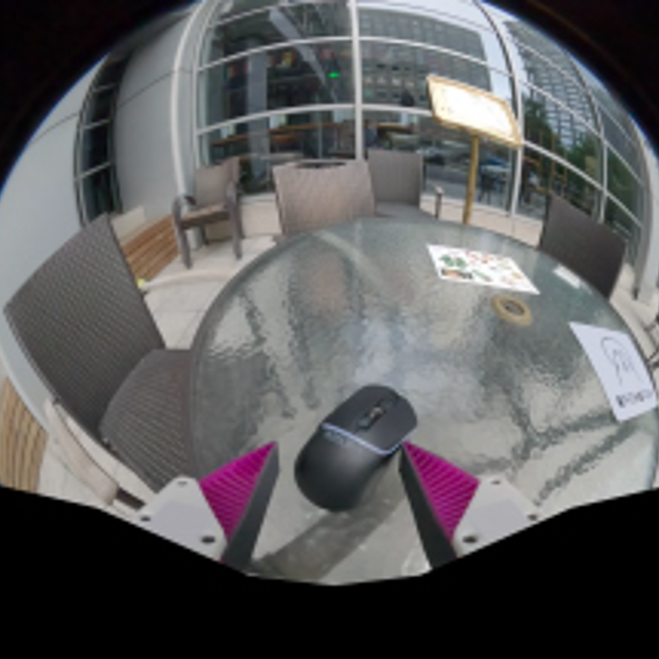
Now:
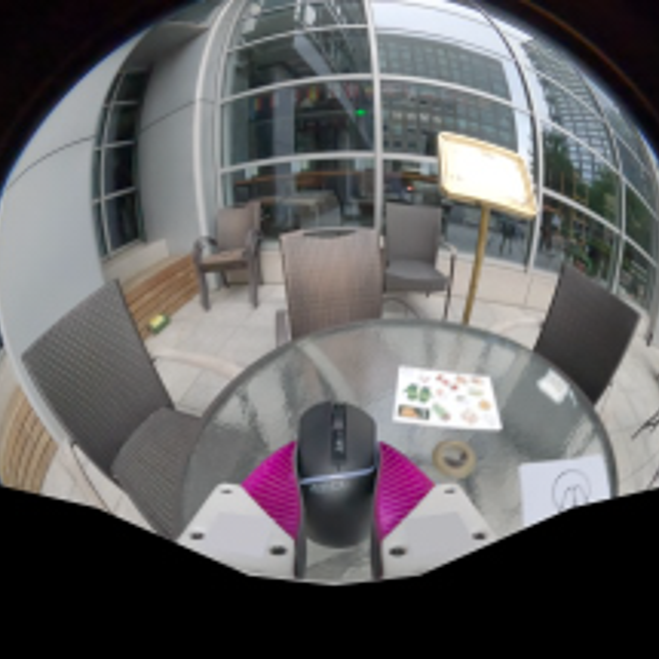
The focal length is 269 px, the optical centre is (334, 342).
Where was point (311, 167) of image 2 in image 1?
[289, 121]
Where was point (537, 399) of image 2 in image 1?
[558, 282]
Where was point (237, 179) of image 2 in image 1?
[213, 139]
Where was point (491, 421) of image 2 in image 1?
[528, 287]
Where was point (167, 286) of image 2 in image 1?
[146, 249]
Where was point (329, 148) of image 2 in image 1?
[308, 103]
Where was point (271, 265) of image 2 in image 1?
[251, 218]
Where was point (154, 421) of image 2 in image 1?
[146, 364]
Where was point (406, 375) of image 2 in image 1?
[436, 250]
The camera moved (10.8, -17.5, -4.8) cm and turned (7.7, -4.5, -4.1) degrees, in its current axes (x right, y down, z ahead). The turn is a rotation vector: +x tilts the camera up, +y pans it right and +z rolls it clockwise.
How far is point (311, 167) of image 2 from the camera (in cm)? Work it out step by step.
In image 1: (289, 121)
Lens distortion: too large to triangulate
Depth ≈ 238.1 cm
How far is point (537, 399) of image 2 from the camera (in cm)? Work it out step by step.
In image 1: (558, 282)
Lens distortion: too large to triangulate
Depth ≈ 46.2 cm
